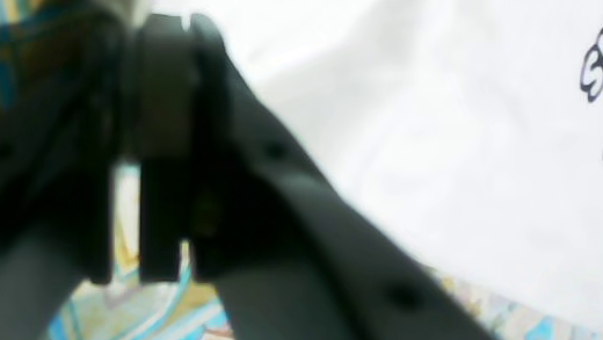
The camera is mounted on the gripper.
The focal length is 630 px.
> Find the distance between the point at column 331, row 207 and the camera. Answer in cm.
Roughly 8 cm
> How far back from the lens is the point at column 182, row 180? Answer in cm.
Roughly 9 cm
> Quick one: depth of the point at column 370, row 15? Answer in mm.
Roughly 156 mm
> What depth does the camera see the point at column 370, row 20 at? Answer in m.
Roughly 0.16 m
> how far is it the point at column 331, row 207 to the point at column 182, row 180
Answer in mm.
Roughly 25 mm
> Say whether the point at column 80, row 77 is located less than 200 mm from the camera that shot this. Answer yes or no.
Yes
